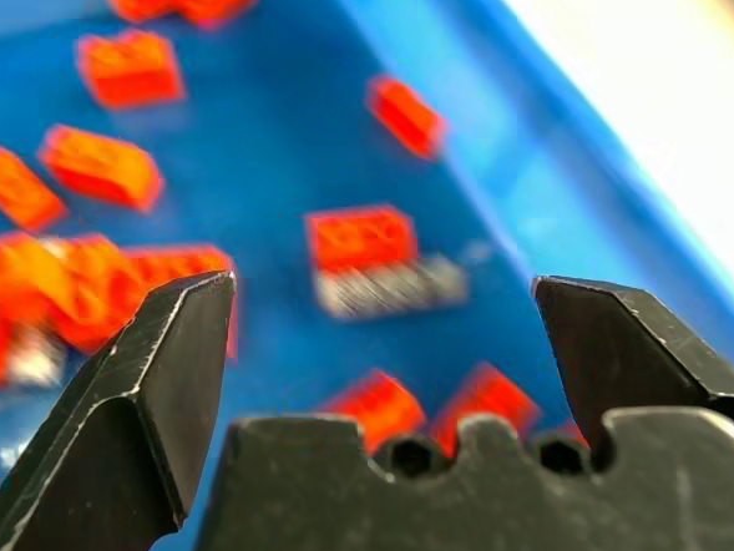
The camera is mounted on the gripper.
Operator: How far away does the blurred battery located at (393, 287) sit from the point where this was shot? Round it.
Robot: 17 cm
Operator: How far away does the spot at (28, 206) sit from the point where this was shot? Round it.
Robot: 17 cm
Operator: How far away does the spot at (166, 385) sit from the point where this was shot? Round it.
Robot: 6 cm
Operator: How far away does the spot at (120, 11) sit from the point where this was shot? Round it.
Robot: 22 cm
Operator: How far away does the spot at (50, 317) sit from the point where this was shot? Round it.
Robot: 14 cm
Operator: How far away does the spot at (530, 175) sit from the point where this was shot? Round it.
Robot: 20 cm
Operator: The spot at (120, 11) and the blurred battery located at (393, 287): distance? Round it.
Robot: 18 cm
